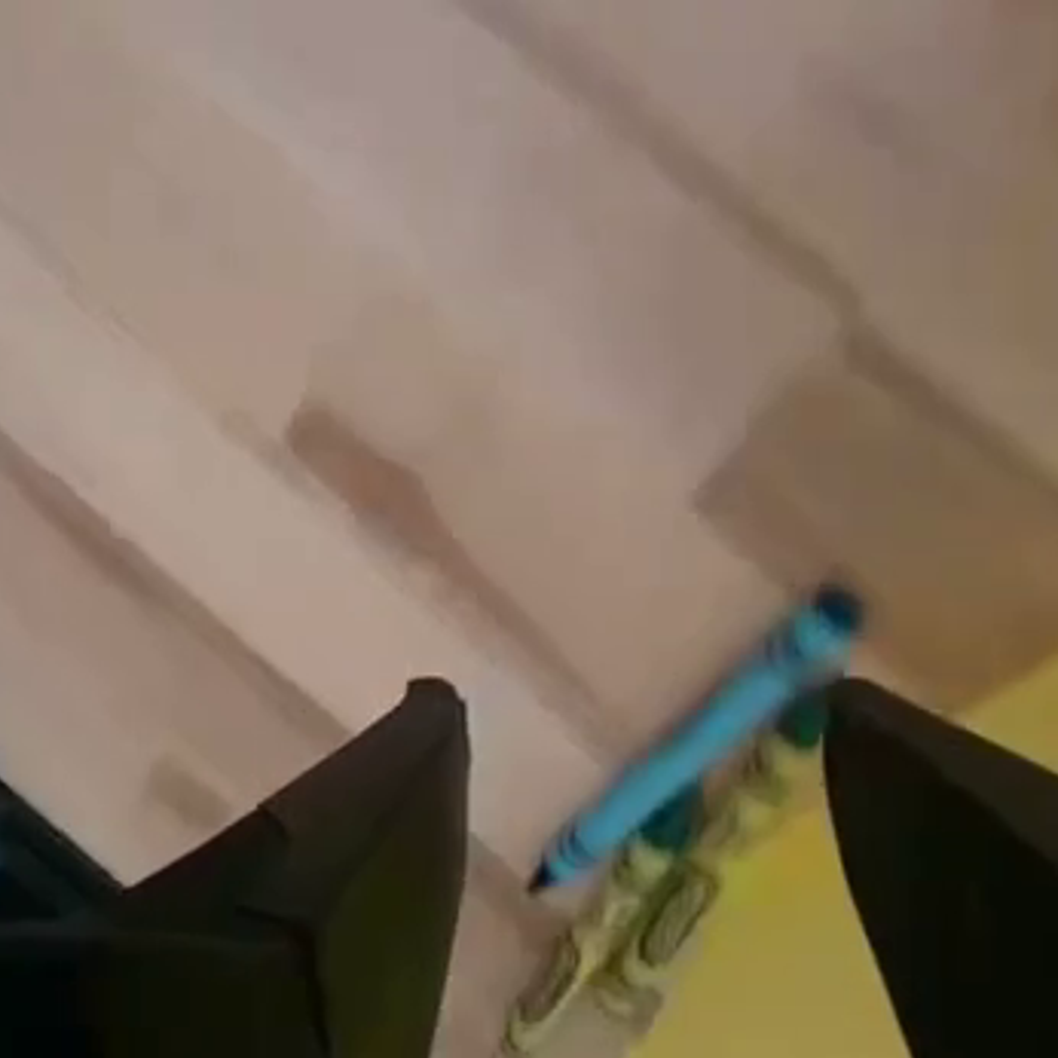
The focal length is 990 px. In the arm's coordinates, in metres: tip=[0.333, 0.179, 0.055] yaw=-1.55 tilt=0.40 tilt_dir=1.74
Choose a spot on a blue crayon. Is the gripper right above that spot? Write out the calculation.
Blue crayon: pixel (805, 652)
Going straight down, the gripper lands at: (777, 528)
Gap right in the picture: about 0.007 m
Gap up in the picture: about -0.021 m
Picture right, in the arm's axes = (cos(yaw), sin(yaw)) = (cos(-1.55), sin(-1.55)) = (0.021, -1.000)
Picture up, in the arm's axes = (-sin(yaw), cos(yaw)) = (1.000, 0.021)
Move = gap right * picture right + gap up * picture up = 0.007 * (0.021, -1.000) + (-0.021) * (1.000, 0.021) = (-0.021, -0.007) m
Target = tip + move = (0.333, 0.179) + (-0.021, -0.007) = (0.312, 0.172) m
Length of the move = sqrt((-0.021)^2 + (-0.007)^2) = 0.022 m
Lined up (within 0.02 m)? 0.022 >= 0.02, so no
